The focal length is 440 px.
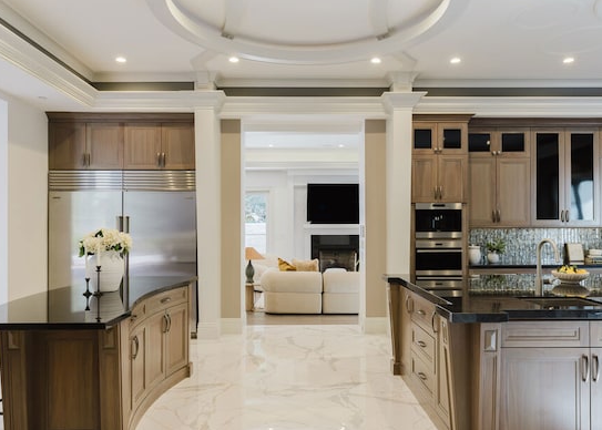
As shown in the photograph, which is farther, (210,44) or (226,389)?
(210,44)

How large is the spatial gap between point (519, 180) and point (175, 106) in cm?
420

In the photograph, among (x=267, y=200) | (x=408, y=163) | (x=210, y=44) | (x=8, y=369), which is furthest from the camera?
(x=267, y=200)

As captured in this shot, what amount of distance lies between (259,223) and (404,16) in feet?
23.5

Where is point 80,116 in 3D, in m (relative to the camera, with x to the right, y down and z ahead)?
(-2.57, -1.14, 5.29)

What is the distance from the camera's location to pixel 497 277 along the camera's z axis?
3.66 metres

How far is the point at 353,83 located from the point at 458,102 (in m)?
1.26

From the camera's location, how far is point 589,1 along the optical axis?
3.45m

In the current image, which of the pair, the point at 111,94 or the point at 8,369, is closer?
the point at 8,369

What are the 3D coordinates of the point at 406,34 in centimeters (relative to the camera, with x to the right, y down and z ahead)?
(98, -166, 413)

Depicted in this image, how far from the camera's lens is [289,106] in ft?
17.3

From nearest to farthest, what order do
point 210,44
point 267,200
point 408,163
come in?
point 210,44
point 408,163
point 267,200

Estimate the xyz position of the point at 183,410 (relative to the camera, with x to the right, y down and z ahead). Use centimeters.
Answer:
(-84, 141, 319)

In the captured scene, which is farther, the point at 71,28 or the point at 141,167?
the point at 141,167

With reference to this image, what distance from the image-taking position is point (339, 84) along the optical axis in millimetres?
5316

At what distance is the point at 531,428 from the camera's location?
2.30 meters

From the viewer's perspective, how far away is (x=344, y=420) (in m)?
3.01

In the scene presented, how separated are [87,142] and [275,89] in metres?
2.30

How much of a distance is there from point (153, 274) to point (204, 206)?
1020 millimetres

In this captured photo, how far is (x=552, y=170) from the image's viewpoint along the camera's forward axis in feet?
17.7

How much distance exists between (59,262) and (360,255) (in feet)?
11.9

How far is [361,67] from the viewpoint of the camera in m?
4.87

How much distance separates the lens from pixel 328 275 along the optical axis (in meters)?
6.46
